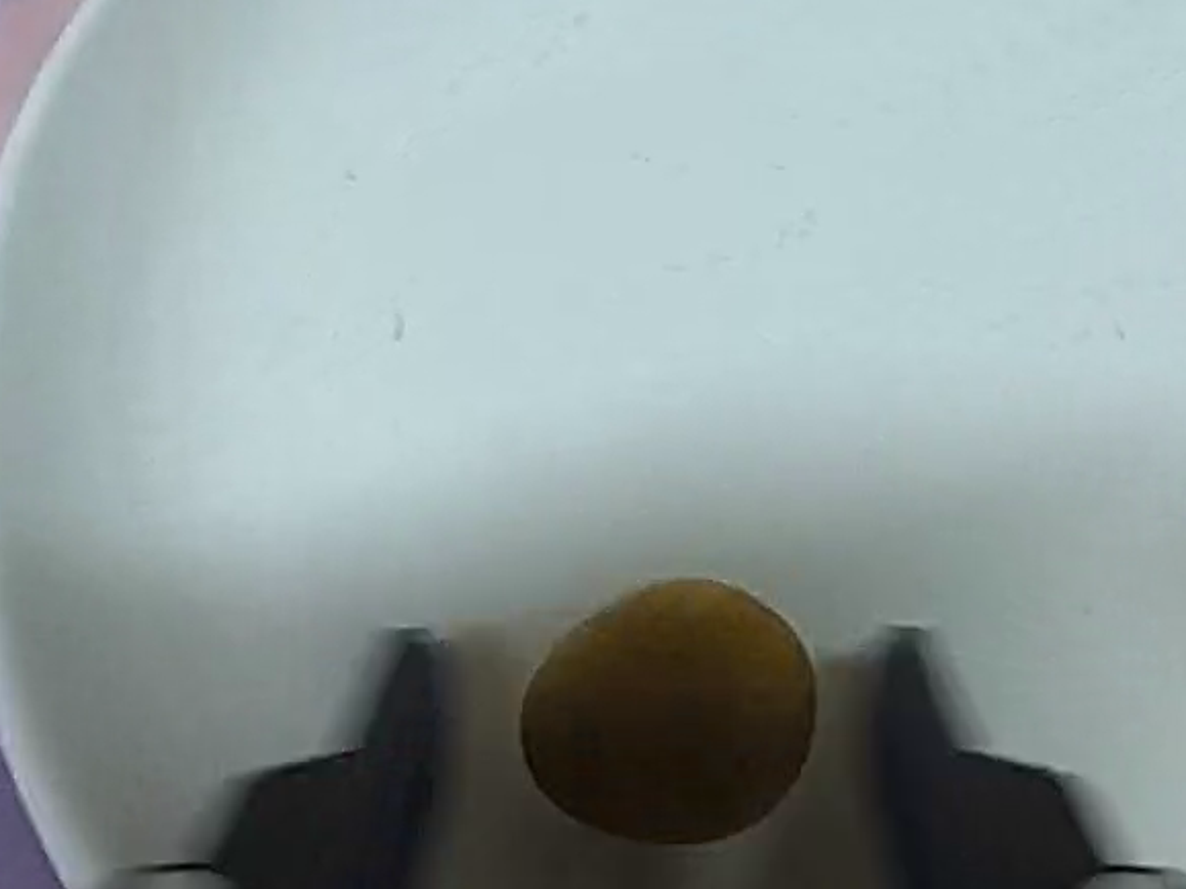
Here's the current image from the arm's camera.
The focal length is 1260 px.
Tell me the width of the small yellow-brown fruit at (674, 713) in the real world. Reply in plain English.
The physical width of the small yellow-brown fruit at (674, 713) comes out to 2.7 cm.
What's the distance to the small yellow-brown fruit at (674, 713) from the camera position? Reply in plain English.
The small yellow-brown fruit at (674, 713) has a depth from the camera of 10.9 cm.
